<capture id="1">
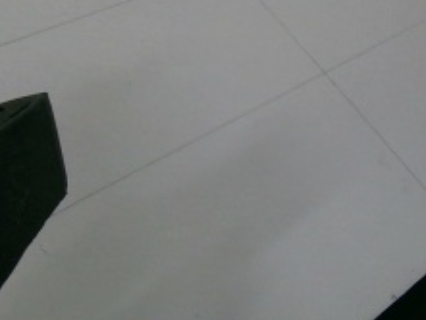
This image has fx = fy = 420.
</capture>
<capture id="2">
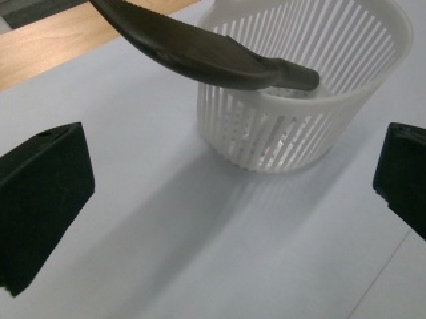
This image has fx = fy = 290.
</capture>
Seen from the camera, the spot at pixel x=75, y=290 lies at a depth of 173 millimetres.
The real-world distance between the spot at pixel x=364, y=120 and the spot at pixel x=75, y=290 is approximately 263 millimetres.
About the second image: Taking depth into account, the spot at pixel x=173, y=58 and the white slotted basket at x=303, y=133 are 105 millimetres apart.
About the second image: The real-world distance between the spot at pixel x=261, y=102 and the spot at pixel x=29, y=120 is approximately 190 millimetres.
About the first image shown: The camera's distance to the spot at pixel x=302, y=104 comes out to 213 millimetres.
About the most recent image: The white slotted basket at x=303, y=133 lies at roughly 171 millimetres from the camera.
